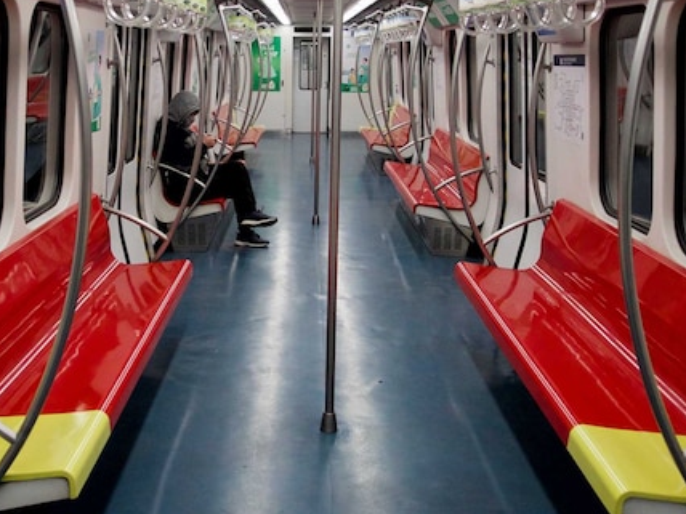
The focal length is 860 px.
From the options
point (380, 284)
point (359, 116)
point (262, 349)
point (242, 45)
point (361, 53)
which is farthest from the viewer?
point (359, 116)

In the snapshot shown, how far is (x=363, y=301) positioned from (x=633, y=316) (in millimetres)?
3820

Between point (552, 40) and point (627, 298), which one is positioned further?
point (552, 40)

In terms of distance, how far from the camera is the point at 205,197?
7.44m

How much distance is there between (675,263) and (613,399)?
29.3 inches

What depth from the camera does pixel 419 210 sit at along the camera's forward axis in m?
7.04

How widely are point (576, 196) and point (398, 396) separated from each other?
1593 mm

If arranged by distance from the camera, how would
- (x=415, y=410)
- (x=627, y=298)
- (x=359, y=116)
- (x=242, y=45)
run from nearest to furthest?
(x=627, y=298)
(x=415, y=410)
(x=242, y=45)
(x=359, y=116)

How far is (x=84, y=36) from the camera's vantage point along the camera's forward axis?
453cm

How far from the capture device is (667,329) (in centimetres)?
358

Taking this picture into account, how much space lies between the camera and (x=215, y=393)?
4.28m

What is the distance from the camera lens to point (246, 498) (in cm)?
329

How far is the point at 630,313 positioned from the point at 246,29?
6921 mm

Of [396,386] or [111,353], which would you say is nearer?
[111,353]

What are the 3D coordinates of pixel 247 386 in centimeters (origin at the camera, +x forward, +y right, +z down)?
(438, -49, 66)

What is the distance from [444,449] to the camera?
3806 millimetres

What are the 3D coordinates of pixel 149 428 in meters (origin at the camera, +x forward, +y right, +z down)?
(3.86, -0.88, 0.78)

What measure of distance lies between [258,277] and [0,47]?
318 centimetres

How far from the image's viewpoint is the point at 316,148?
29.0 feet

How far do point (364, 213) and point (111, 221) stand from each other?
385 cm

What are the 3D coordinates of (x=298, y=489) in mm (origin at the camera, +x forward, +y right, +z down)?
(3398, -178, 906)

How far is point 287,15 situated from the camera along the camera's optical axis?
14229mm

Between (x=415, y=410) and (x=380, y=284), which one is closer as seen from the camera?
(x=415, y=410)
